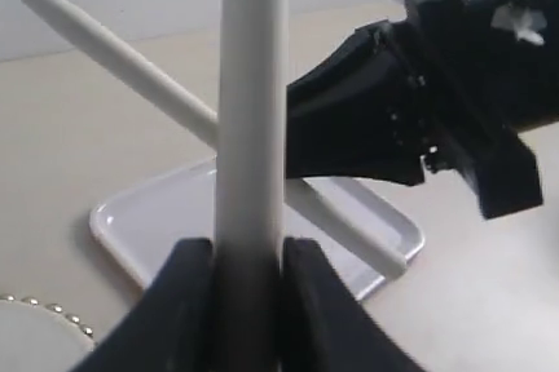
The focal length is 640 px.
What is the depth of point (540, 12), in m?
0.248
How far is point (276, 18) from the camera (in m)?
0.110
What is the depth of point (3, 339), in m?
0.308
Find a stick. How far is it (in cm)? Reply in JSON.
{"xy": [256, 27], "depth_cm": 10.8}
